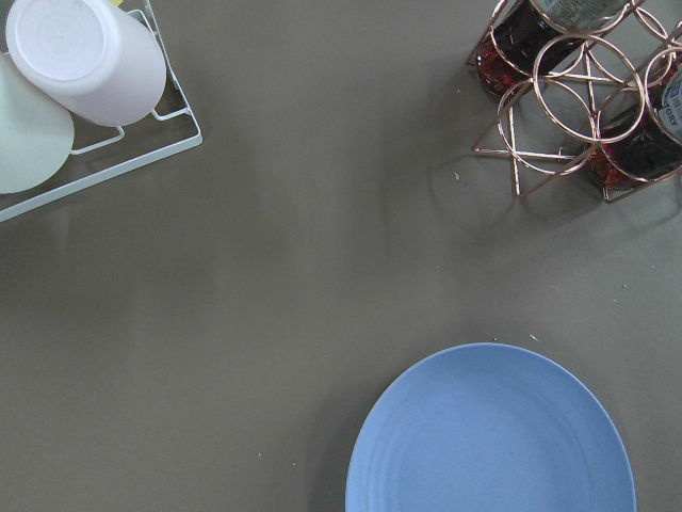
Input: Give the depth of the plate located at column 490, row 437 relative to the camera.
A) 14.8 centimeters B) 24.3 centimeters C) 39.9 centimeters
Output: C) 39.9 centimeters
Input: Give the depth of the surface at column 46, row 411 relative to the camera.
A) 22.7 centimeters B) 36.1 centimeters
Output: B) 36.1 centimeters
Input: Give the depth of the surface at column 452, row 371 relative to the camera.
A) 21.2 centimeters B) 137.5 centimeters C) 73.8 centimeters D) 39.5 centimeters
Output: D) 39.5 centimeters
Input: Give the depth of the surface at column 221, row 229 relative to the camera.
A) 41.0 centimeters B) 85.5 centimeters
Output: A) 41.0 centimeters
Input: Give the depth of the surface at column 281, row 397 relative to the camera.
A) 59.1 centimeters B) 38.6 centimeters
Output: B) 38.6 centimeters
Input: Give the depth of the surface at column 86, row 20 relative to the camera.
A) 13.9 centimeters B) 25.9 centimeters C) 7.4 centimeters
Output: B) 25.9 centimeters
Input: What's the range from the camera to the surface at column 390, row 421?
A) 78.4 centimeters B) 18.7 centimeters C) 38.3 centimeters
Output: C) 38.3 centimeters
